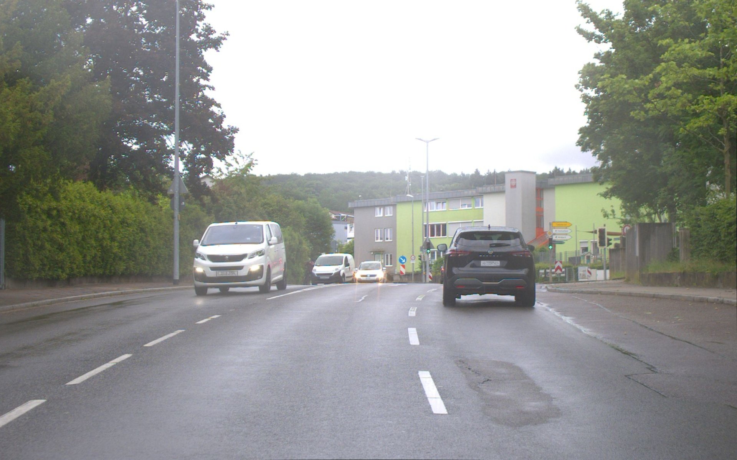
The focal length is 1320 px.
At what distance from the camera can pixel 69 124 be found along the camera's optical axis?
29.7 metres

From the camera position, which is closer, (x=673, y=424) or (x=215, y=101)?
(x=673, y=424)

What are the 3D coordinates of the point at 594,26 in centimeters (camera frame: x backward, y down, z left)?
(-4456, -670, -774)

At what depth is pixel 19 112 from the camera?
25.4 m

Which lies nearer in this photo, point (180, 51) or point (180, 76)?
point (180, 51)

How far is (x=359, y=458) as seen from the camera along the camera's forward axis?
8282 millimetres

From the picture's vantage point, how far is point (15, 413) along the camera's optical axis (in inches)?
403

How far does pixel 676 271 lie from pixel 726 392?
74.7ft

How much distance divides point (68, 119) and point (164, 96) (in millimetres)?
24034

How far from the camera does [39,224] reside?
36013mm

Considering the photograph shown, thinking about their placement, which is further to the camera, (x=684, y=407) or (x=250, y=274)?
(x=250, y=274)

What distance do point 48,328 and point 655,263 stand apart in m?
22.6

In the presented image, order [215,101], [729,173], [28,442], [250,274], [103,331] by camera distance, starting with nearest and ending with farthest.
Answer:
[28,442] < [103,331] < [250,274] < [729,173] < [215,101]

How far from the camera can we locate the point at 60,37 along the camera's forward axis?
29547 mm

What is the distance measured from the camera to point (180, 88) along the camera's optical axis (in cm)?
5134

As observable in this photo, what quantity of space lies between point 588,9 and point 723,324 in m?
25.2

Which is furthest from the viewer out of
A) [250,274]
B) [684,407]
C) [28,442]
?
[250,274]

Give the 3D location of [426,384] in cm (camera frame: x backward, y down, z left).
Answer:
(-1223, 147, -56)

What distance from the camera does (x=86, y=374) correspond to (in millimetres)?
13096

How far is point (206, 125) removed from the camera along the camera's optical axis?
2129 inches

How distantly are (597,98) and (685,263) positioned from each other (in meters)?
11.6

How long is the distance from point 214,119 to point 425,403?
43.4 m

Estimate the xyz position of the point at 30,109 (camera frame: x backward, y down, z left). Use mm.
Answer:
(-26983, -2366, 6876)
